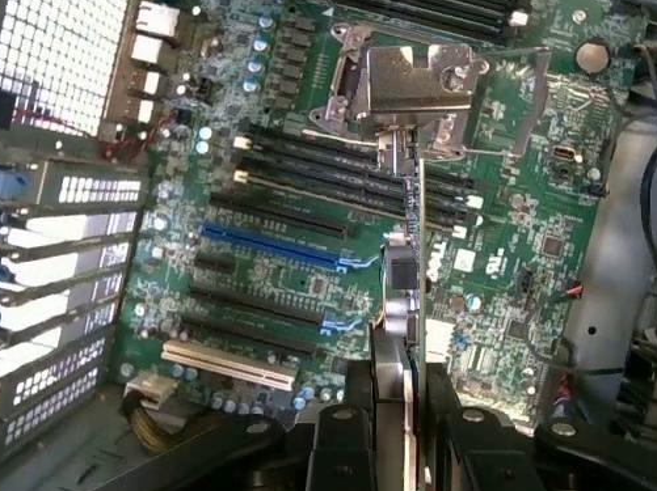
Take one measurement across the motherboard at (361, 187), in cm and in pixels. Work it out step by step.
Real size ≈ 28.9 cm
Endpoints: (150, 140), (589, 239)
Apparent size = sqrt((589 - 150)^2 + (239 - 140)^2) = 450 px
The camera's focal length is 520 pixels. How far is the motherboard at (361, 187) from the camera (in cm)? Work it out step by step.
Distance = focal length * real size / apparent size = 520 * 28.9 / 450 = 33.4 cm
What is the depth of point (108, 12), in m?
0.28
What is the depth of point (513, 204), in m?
0.33
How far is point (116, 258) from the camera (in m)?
0.32
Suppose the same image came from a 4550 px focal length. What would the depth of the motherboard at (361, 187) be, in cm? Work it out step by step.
Distance = focal length * real size / apparent size = 4550 * 28.9 / 450 = 292.2 cm
